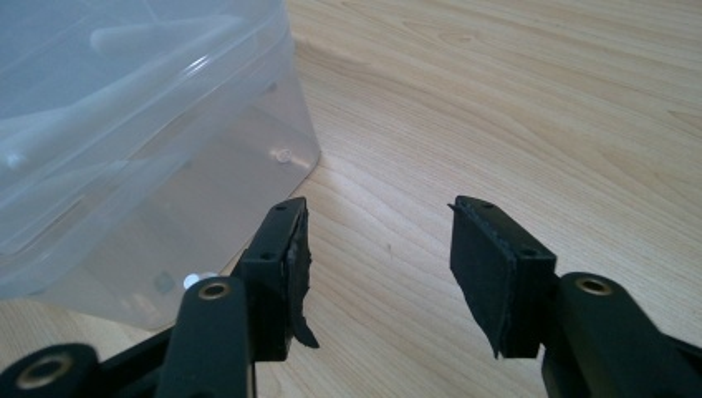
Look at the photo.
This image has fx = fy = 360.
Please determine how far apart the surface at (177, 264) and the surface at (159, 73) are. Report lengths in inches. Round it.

Estimated: 4 inches.

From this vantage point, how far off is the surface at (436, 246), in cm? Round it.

Maybe 22 centimeters.

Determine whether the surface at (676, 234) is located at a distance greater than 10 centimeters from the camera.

yes

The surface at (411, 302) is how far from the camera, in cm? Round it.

Roughly 20 centimeters from the viewpoint.

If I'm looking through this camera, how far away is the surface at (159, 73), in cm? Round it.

Looks like 14 centimeters.

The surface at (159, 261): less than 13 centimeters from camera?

no

